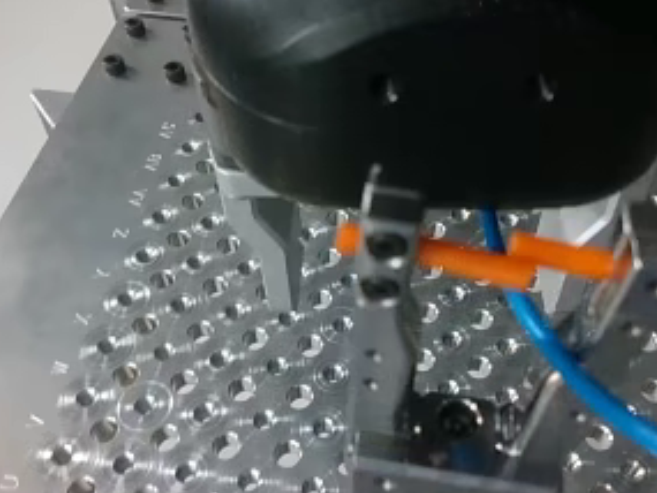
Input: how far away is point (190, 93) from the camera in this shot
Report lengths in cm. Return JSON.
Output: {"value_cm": 33.4}
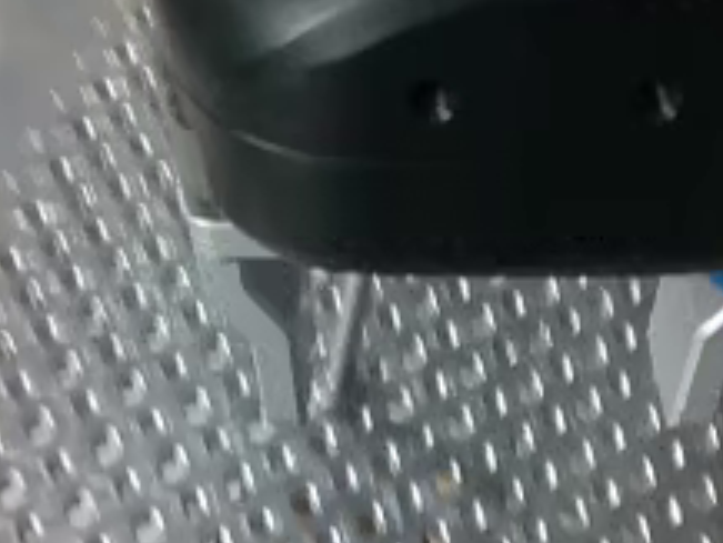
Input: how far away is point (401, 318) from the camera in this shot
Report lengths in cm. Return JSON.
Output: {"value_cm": 33.7}
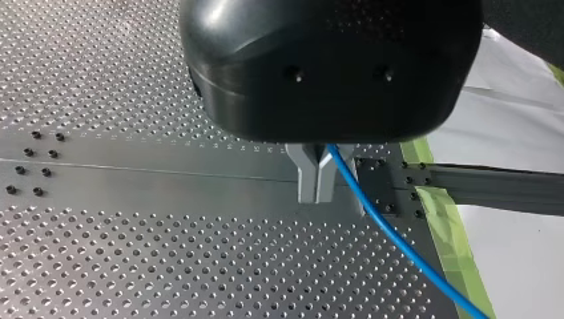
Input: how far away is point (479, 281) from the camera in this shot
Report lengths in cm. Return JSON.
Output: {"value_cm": 53.3}
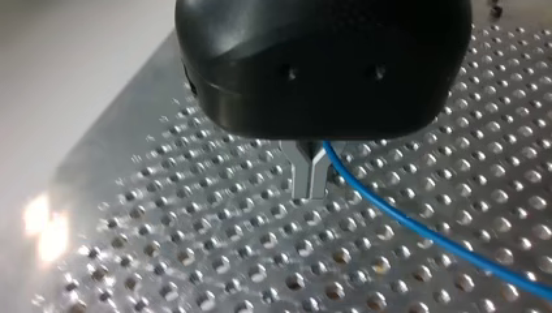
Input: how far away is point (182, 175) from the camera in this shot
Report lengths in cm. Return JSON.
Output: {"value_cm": 25.0}
